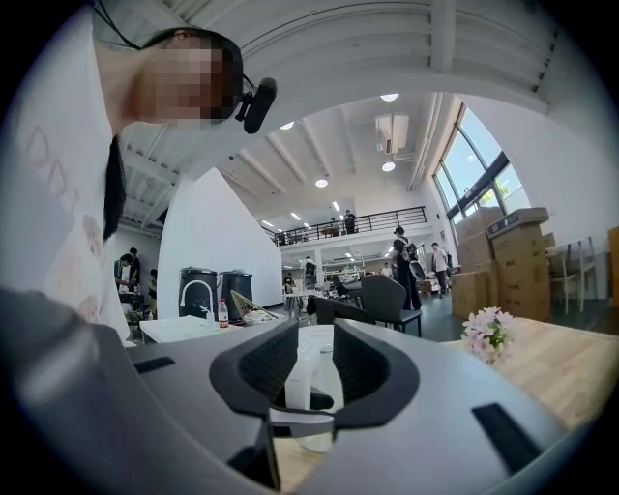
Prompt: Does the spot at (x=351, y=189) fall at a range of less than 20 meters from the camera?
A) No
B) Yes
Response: B) Yes

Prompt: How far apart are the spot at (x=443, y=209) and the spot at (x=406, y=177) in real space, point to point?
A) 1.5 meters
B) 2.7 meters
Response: B) 2.7 meters

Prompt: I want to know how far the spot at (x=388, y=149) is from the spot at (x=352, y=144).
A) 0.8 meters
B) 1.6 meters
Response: B) 1.6 meters

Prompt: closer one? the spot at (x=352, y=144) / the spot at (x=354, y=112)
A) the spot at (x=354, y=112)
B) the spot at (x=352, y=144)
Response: A) the spot at (x=354, y=112)

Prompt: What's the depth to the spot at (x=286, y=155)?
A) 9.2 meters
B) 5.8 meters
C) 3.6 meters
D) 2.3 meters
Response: B) 5.8 meters

